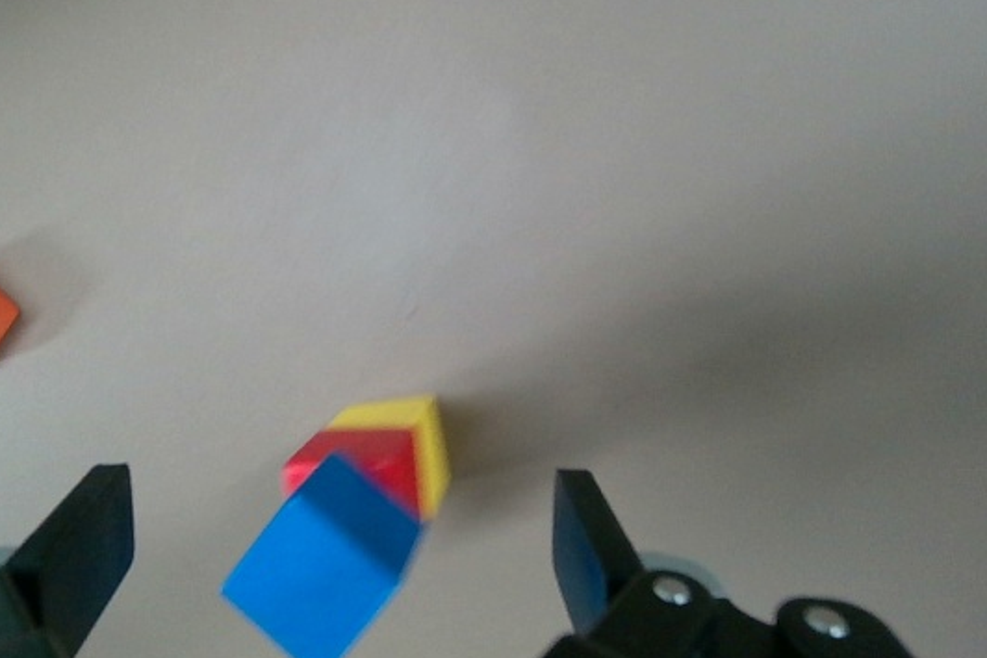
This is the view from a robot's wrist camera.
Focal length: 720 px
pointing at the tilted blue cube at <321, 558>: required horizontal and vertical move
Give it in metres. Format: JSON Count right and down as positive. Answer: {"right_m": -0.014, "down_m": 0.059}
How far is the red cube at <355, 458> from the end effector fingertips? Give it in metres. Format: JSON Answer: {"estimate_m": 0.142}
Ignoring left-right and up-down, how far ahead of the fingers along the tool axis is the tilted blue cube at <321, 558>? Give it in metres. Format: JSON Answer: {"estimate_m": 0.068}
